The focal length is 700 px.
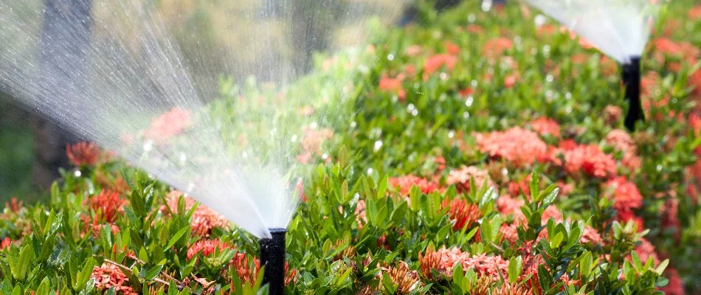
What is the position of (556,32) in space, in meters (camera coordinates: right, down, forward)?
(1.63, -0.91, 5.57)

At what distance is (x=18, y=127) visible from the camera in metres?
5.88

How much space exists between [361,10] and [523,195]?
75.9 inches

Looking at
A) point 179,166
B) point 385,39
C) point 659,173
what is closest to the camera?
point 179,166

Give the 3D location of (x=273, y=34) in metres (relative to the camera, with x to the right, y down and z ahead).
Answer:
(-0.32, -0.46, 2.88)

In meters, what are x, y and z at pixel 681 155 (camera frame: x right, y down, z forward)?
(1.72, 0.04, 3.65)

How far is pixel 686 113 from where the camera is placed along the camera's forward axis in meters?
4.45

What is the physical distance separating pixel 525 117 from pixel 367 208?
6.43 feet

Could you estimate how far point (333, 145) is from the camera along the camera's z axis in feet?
9.90

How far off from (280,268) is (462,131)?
200cm

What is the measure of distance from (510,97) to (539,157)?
924 millimetres

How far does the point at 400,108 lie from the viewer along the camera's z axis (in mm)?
3869

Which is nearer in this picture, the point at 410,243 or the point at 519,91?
the point at 410,243

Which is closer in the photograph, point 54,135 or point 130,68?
point 130,68

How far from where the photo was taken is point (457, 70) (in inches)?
185

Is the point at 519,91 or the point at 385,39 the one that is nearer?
the point at 519,91

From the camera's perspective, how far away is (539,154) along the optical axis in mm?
3213

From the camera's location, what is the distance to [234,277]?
55.9 inches

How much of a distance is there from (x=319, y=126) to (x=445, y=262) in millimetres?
1383

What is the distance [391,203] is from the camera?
7.34 ft

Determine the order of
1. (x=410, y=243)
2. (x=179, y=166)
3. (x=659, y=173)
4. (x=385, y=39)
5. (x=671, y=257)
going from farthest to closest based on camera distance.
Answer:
(x=385, y=39), (x=671, y=257), (x=659, y=173), (x=179, y=166), (x=410, y=243)

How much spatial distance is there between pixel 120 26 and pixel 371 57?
2205 millimetres

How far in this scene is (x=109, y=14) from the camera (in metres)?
2.73
